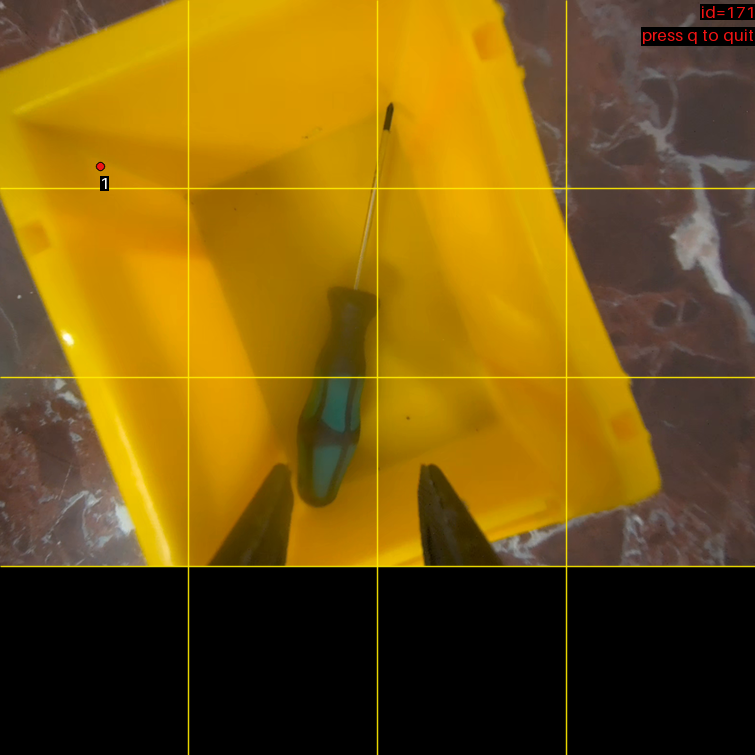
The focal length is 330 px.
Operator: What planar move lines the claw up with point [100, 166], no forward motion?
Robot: Go 0.078 m to the left and 0.076 m up.
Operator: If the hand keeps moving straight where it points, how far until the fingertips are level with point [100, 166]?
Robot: About 0.041 m along the axis.
